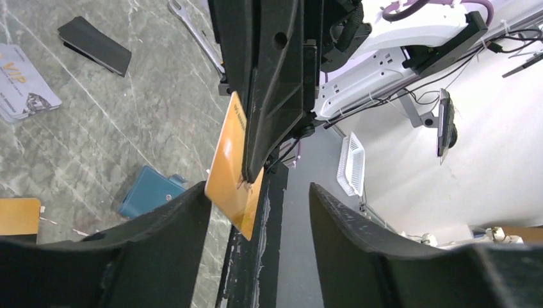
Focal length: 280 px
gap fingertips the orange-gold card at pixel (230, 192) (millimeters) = 20
